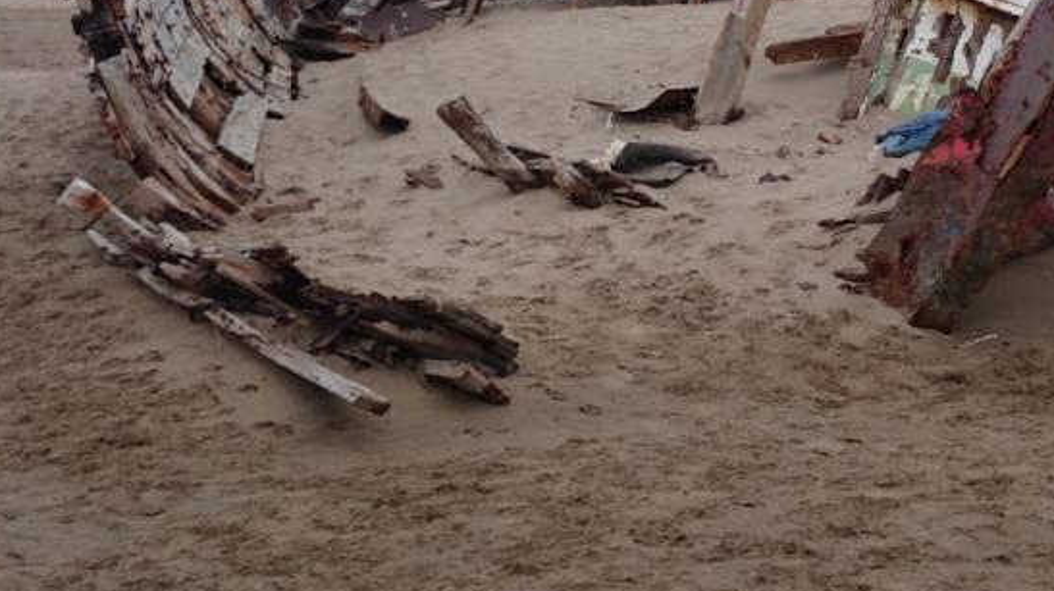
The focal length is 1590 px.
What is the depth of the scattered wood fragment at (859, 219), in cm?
710.2
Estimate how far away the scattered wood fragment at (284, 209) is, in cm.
838.3
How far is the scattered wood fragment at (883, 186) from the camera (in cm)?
735.2
